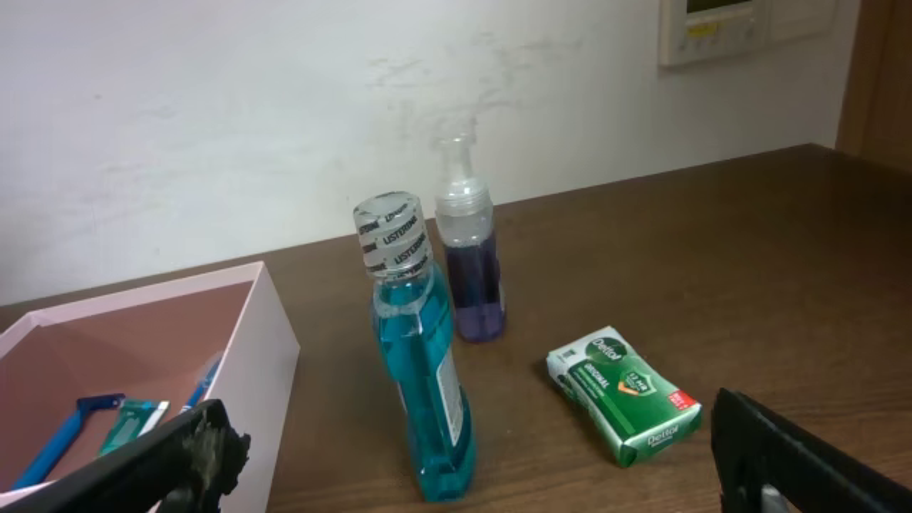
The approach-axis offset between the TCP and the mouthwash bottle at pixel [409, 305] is 11.2 cm.
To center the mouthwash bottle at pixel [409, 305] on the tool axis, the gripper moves 2.0 cm left and 3.8 cm down.
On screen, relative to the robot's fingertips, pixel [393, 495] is lower.
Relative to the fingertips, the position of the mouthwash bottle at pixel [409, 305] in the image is higher.
